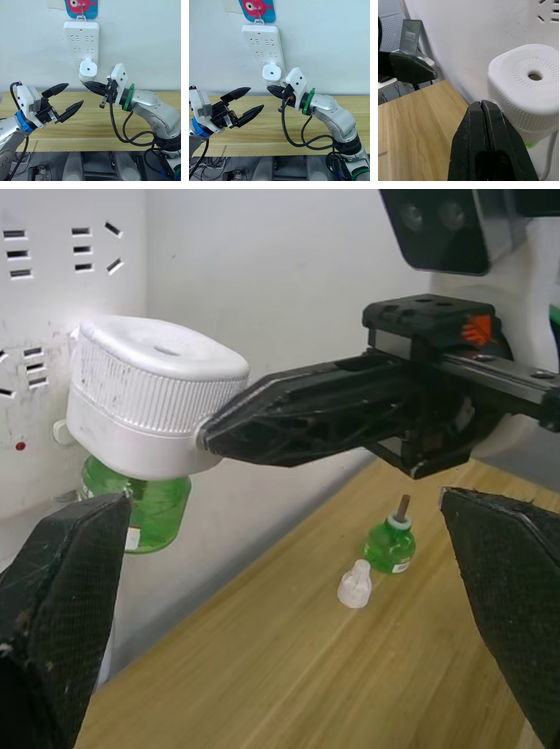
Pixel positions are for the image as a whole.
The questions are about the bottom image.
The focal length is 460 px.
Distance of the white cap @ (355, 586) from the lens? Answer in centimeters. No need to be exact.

37 cm from the camera.

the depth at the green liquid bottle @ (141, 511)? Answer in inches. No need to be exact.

7 in, roughly.

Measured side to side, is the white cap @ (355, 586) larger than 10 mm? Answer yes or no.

yes

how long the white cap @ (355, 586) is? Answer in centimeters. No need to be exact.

Around 4 cm, longest side.

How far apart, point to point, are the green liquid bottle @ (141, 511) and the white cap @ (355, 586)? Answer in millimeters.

I get 254 mm.

